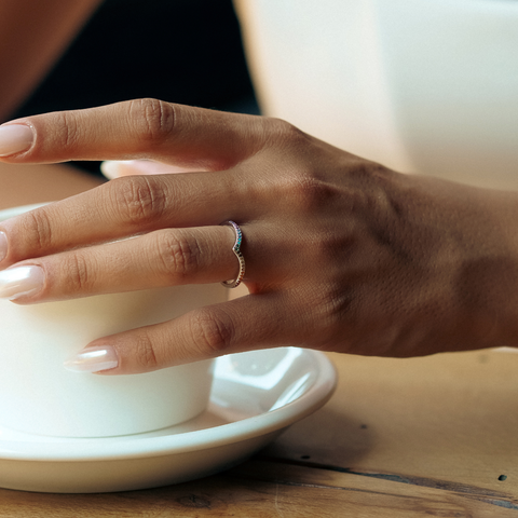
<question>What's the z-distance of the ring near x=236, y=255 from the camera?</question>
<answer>0.251 meters</answer>
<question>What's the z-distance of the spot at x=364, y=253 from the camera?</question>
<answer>0.274 meters</answer>
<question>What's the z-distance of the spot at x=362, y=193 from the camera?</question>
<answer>0.284 meters</answer>
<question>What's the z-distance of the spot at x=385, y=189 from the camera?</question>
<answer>0.292 meters</answer>
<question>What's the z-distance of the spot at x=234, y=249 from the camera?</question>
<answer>0.251 meters</answer>
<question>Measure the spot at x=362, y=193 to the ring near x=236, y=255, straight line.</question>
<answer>0.054 meters</answer>
